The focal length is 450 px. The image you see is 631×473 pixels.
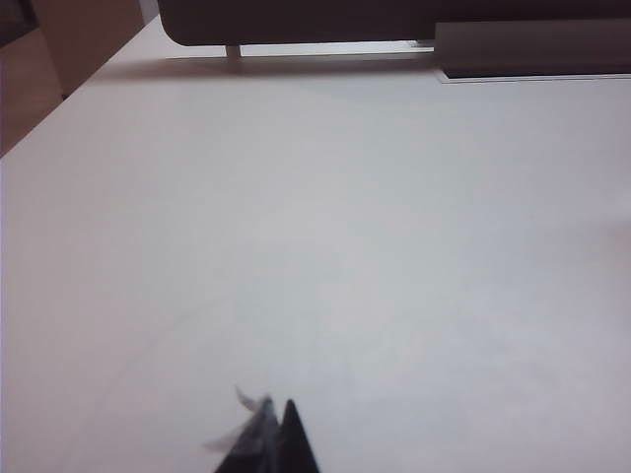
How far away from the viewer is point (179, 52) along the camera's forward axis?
2.544 ft

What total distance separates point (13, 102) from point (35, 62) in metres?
0.597

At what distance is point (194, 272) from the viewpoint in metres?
0.316

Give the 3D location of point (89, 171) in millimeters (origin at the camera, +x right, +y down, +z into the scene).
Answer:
(-228, -64, 437)

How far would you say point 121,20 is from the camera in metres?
1.940

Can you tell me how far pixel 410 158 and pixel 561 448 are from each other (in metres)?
0.300

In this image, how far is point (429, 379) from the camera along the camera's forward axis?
0.243 m

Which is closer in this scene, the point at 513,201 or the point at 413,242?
the point at 413,242

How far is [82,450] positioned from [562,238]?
33.6cm

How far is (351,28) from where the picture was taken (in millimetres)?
698

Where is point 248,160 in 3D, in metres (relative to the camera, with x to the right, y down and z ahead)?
(-0.076, -0.079, 0.452)

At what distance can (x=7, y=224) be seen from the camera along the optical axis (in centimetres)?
36.8

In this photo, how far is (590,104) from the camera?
54.9 centimetres

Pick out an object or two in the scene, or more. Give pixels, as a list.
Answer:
- grey cable box (532, 50)

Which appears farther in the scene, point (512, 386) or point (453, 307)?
point (453, 307)

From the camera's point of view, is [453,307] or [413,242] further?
[413,242]

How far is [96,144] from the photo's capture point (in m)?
0.486

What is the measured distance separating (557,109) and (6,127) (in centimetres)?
254.2
